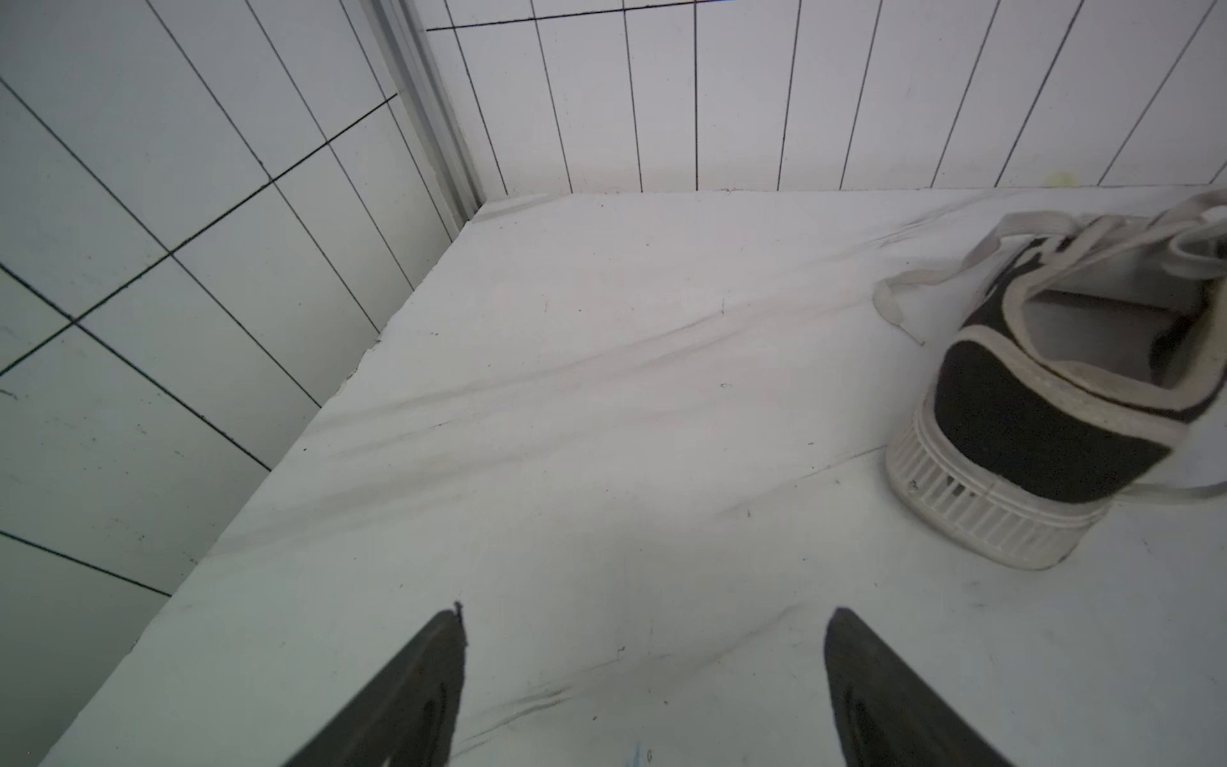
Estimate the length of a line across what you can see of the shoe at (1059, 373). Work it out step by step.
True size ≈ 16.1 cm
Endpoints: (1047, 211), (1072, 550)
Size in the image = √((1072 − 1047)² + (550 − 211)²) = 340 px
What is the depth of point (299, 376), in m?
0.32
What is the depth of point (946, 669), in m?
0.16
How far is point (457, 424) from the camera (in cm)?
25.9
